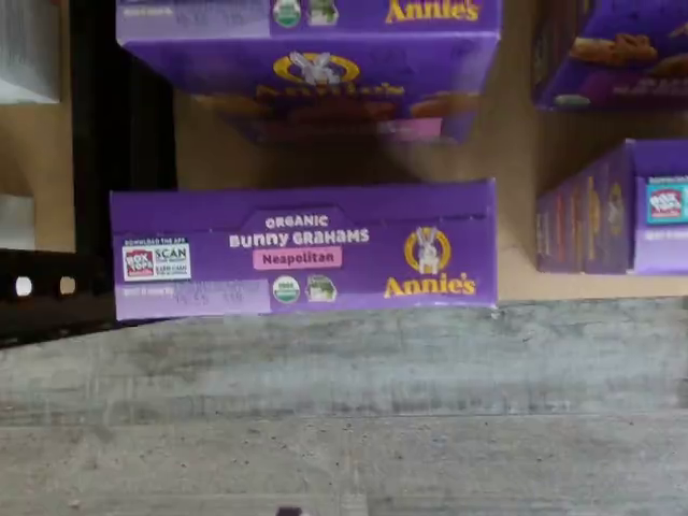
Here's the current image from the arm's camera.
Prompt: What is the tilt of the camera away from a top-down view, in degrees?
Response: 8

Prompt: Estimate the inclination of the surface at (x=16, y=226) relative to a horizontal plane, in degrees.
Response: 86

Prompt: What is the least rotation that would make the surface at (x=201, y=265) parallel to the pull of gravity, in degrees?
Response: 87

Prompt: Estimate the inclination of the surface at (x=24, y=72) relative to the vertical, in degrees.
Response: 1

